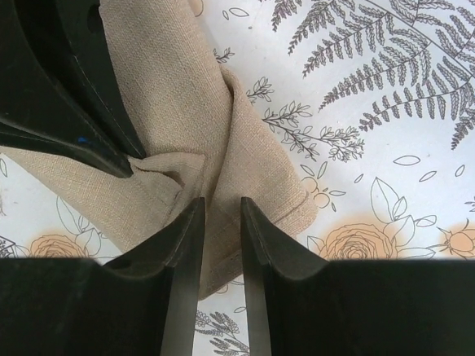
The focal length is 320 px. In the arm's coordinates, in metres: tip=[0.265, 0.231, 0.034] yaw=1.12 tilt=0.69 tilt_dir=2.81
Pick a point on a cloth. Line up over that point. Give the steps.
Cloth: at (209, 146)
Where the gripper would land: (223, 201)
Error right in the image ≈ -0.007 m
Error up in the image ≈ 0.026 m
Image right, in the arm's axes = (cos(yaw), sin(yaw)) = (cos(1.12), sin(1.12)) = (0.436, 0.900)
Image up, in the arm's axes = (-sin(yaw), cos(yaw)) = (-0.900, 0.436)
Move = error right · image right + error up · image up = -0.007 · (0.436, 0.900) + 0.026 · (-0.900, 0.436) = (-0.026, 0.005) m
Target = tip + move = (0.265, 0.231) + (-0.026, 0.005) = (0.239, 0.236) m
Distance to move = √((-0.026)² + 0.005²) = 0.026 m
Lined up before moving (within 0.02 m)? 0.026 ≥ 0.02, so no
